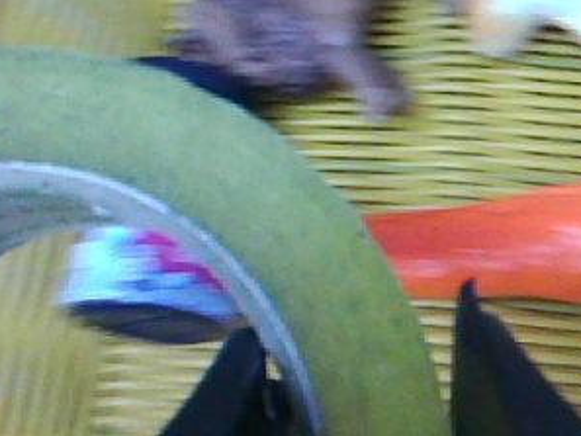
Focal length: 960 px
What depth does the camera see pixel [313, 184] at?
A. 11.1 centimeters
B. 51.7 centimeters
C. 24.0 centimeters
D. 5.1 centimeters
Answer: A. 11.1 centimeters
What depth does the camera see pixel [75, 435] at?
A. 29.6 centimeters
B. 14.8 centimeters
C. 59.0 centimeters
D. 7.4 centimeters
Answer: A. 29.6 centimeters
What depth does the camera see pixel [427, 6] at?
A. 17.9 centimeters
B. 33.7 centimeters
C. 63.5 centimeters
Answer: B. 33.7 centimeters
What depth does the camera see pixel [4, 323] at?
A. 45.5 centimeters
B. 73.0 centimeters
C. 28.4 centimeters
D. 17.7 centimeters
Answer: C. 28.4 centimeters
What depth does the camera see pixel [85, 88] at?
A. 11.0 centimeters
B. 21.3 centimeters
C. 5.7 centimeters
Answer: A. 11.0 centimeters
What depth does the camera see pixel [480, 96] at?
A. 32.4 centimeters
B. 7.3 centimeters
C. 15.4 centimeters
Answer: A. 32.4 centimeters
